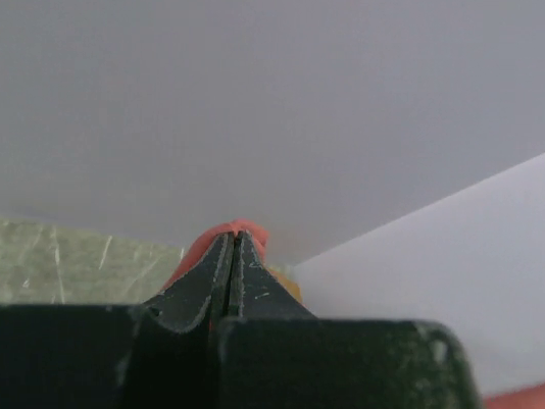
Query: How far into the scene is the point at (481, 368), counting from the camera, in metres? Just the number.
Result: 0.722
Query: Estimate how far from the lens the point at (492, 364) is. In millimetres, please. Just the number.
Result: 713
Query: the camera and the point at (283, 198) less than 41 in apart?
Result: yes
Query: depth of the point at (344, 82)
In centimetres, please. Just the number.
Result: 44.8
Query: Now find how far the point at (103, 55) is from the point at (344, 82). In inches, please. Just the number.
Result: 10.0
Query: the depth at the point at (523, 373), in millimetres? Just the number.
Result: 683
